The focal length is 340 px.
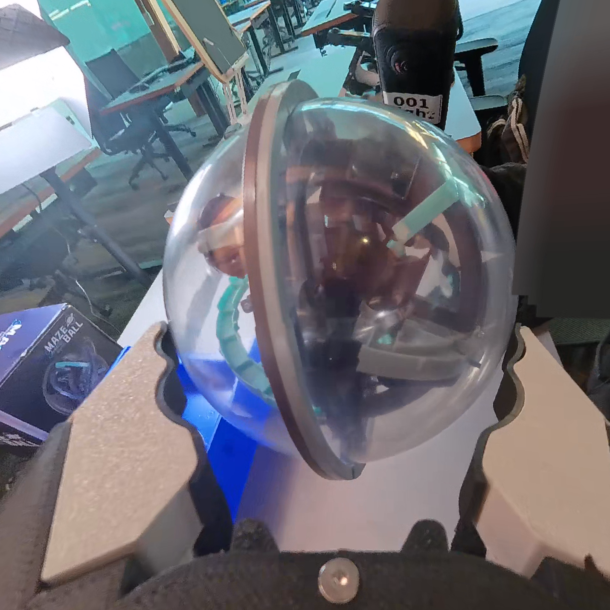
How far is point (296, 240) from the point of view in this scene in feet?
0.329

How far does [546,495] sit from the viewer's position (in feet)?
0.188

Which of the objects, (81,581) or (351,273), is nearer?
(81,581)

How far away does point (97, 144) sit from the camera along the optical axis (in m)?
3.771

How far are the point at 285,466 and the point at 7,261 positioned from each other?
180.6 centimetres

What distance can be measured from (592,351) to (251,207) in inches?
21.43

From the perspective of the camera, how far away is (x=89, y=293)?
2.644m

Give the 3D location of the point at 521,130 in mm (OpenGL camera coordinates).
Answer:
(644, 508, -1015)

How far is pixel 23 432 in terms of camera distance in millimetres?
462

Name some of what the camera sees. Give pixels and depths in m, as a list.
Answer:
- dark blue cardboard box (16,375): 0.465 m
- white worktop (397,507): 0.322 m

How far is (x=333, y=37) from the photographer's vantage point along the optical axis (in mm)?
1000

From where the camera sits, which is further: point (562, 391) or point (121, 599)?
point (562, 391)

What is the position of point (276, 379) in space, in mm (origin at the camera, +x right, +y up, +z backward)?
(-7, -19, -87)

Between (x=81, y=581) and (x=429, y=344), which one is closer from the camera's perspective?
(x=81, y=581)

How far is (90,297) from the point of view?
2600mm

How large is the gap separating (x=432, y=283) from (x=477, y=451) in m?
0.053

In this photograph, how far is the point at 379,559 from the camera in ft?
0.155

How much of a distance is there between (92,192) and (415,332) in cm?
524.4
